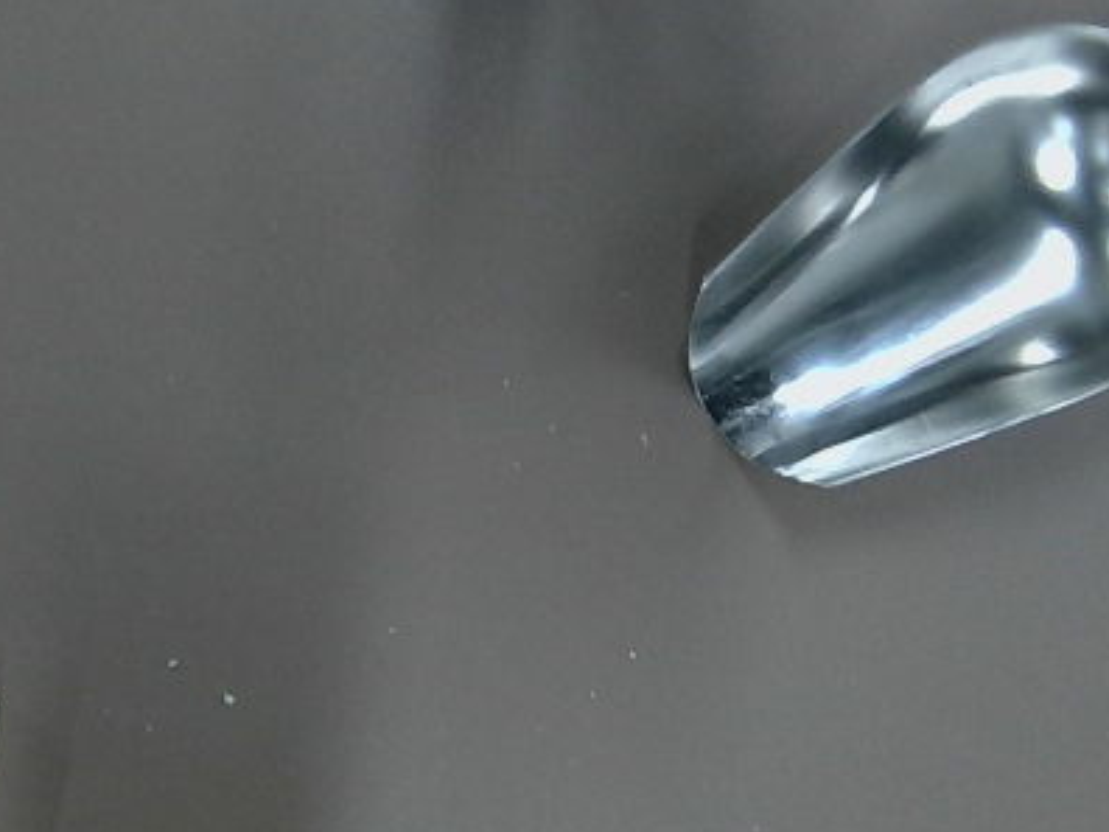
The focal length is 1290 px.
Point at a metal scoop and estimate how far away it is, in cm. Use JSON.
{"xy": [975, 264], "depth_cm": 36.3}
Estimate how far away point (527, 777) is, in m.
0.384
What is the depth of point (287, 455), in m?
0.388
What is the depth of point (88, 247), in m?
0.391
